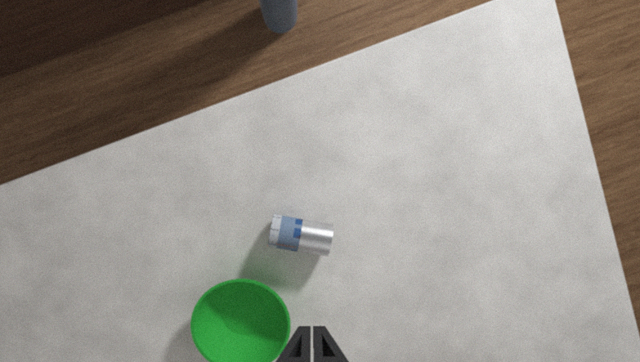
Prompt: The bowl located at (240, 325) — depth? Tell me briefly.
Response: The bowl located at (240, 325) sits about 37.9 centimeters away.

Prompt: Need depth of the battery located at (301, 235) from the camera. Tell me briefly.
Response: It's 34.2 centimeters away.

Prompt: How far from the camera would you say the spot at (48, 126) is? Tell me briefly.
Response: The camera is 95.3 centimeters from the spot at (48, 126).

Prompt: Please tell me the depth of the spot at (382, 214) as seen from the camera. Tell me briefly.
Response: The depth is 37.8 centimeters.

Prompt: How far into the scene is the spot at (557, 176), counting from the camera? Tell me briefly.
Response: 38.4 centimeters, roughly.

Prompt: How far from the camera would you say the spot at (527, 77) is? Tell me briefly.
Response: It's 36.9 centimeters away.

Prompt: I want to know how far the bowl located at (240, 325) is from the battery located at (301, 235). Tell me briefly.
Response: Close to 12.8 centimeters.

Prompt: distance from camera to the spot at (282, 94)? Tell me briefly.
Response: Close to 35.6 centimeters.

